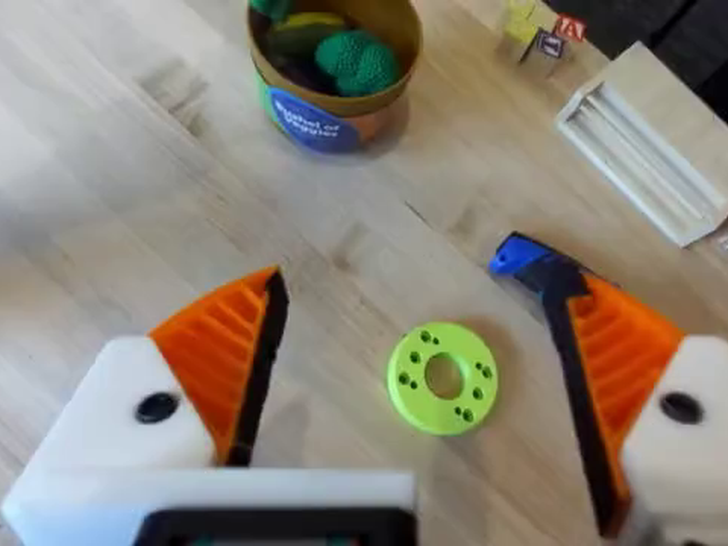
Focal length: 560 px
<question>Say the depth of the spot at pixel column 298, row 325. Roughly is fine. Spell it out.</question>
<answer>Forty-five centimetres</answer>
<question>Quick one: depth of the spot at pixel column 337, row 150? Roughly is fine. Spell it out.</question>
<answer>Forty-nine centimetres</answer>
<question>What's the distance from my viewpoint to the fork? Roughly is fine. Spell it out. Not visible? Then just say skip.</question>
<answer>skip</answer>
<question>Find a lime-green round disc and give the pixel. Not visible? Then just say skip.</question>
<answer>column 442, row 378</answer>
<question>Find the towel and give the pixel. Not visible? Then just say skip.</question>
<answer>skip</answer>
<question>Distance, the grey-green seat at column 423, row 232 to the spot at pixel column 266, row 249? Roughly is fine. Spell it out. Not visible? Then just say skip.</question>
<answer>skip</answer>
